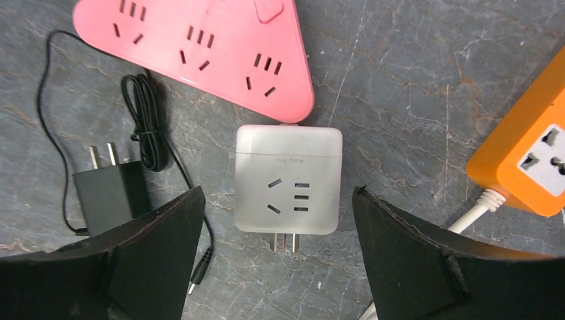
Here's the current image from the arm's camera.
If you nudge a selection box from the black charger at (112,193) to the white charger at (287,155) on this image using arrow keys, do you press right or left? Format: JSON
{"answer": "right"}
Starting your eye at the pink triangular power strip in the image and moving it to the black charger at (112,193), does your gaze move right or left? Format: JSON
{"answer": "left"}
With scissors working up from the picture's bottom, which of the black charger at (112,193) or the pink triangular power strip do they reach first? Format: JSON
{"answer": "the black charger"}
